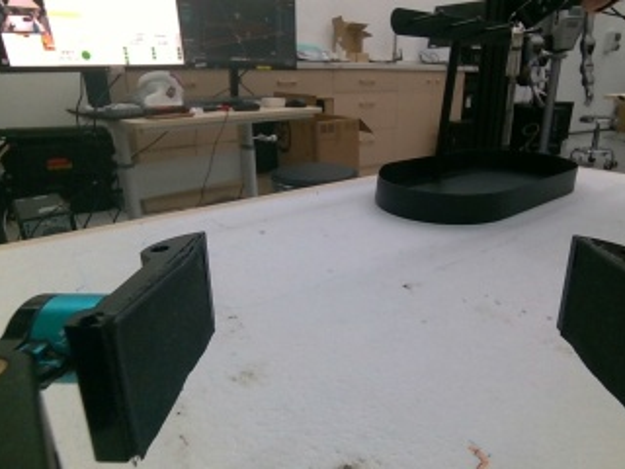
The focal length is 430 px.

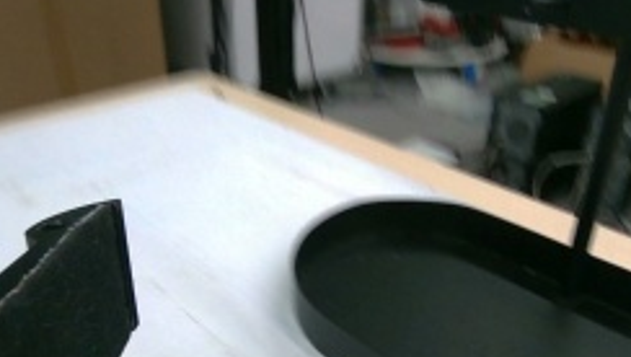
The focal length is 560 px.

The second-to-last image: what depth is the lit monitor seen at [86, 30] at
55.5 inches

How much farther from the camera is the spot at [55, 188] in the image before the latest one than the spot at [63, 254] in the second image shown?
70.0 inches

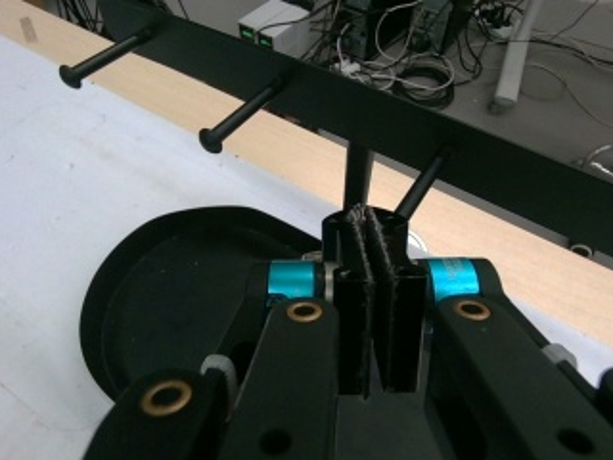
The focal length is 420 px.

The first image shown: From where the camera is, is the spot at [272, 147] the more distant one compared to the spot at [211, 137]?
Yes

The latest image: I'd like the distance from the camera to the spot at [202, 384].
2.3 inches

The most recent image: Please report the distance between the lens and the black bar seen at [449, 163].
5.4 inches

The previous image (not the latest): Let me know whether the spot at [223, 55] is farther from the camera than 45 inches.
Yes

